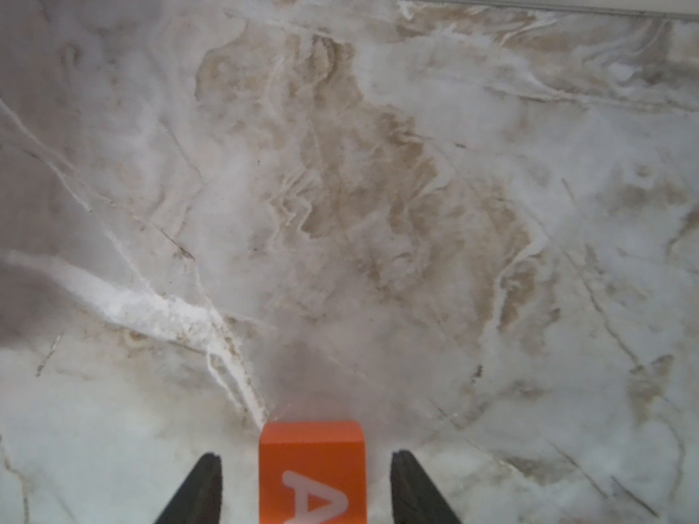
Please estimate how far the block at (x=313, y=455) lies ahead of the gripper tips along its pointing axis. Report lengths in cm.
The block at (x=313, y=455): 0.8 centimeters.
